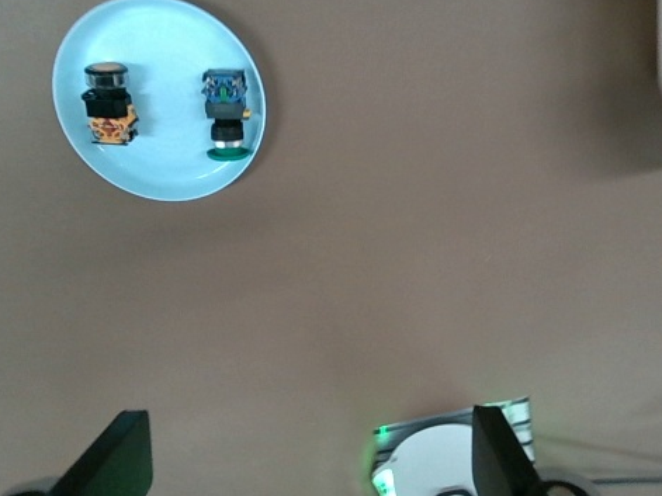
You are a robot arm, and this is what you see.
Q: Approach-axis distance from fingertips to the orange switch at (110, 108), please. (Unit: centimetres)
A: about 31.4 centimetres
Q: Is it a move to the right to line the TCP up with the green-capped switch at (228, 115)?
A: no
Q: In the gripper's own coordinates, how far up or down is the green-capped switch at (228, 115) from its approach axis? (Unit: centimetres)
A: up 11.9 centimetres
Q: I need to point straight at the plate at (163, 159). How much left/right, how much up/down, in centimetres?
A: left 16.8 centimetres, then up 8.2 centimetres
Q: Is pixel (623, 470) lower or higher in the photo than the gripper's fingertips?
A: lower
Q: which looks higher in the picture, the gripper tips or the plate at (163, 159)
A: the plate at (163, 159)
